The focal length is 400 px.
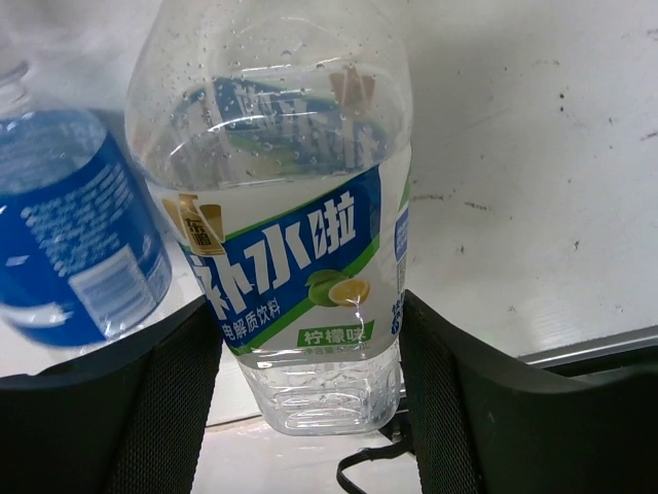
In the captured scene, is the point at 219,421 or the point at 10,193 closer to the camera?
the point at 10,193

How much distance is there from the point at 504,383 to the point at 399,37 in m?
0.109

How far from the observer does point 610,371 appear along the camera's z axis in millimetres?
244

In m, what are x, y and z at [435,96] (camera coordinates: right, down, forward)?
(0.037, -0.054, 0.139)

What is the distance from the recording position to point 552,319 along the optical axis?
0.221 metres

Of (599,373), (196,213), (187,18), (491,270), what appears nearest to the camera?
(196,213)

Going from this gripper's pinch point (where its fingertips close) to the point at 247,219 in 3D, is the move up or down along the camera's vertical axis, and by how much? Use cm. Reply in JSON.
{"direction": "up", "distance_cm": 2.4}

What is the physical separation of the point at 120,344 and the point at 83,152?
0.067 meters

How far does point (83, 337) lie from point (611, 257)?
228 millimetres

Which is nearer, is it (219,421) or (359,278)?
(359,278)

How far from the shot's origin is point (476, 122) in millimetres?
145

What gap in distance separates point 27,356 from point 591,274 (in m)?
0.358

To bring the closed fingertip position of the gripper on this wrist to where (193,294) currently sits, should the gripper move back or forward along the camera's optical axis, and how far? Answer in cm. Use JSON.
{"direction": "forward", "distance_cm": 7.2}

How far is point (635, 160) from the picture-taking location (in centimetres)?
15.1

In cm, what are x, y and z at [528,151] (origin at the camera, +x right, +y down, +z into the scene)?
(7.6, -3.8, 15.2)

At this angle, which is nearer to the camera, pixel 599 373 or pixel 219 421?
pixel 599 373

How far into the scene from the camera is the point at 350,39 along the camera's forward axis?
125 millimetres

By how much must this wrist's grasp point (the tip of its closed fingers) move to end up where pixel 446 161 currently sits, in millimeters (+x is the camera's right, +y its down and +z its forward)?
(52, -52, 7)

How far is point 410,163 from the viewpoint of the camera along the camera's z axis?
0.158 metres

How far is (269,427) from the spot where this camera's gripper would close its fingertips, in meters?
0.236

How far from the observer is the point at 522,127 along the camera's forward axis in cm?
14.5

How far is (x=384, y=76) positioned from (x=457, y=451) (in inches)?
4.31

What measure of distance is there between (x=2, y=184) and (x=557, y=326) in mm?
255

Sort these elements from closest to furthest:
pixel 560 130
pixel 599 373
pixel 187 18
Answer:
pixel 187 18 < pixel 560 130 < pixel 599 373

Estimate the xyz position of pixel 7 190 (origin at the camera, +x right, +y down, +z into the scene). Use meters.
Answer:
(-0.089, -0.017, 0.110)

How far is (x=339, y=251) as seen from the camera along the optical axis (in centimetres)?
9.9

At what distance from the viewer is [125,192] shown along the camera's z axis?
0.137m
